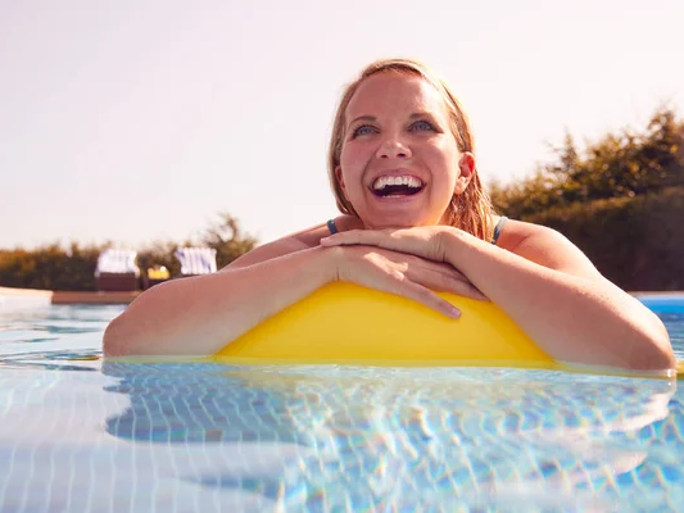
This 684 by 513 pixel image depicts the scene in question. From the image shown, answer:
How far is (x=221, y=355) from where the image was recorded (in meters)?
2.65

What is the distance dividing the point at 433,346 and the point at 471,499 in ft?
4.77

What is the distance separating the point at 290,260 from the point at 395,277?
0.36 meters

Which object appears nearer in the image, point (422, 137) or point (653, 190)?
point (422, 137)

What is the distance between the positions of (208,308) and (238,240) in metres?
15.9

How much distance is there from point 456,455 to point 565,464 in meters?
0.17

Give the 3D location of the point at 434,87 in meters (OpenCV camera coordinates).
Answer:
(0.37, -0.67, 3.01)

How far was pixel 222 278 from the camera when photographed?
8.38 feet

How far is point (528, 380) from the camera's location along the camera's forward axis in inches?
82.8

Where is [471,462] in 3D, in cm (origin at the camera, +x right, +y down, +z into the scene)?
(21, 33, 123)

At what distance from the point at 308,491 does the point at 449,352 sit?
1481 mm

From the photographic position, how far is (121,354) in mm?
2685

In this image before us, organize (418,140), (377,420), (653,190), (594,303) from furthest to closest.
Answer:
(653,190)
(418,140)
(594,303)
(377,420)

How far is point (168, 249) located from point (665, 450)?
17473 millimetres

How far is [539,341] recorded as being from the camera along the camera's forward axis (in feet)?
7.94

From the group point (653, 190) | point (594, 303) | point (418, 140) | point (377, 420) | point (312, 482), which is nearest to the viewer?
point (312, 482)

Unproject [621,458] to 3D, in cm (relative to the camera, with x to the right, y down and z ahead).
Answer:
(46, 33, 125)

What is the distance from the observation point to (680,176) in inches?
563

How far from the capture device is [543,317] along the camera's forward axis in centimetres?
235

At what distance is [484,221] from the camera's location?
3.31m

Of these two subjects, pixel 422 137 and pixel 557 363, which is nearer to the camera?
pixel 557 363

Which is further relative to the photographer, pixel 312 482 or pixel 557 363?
pixel 557 363

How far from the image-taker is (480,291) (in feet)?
8.36
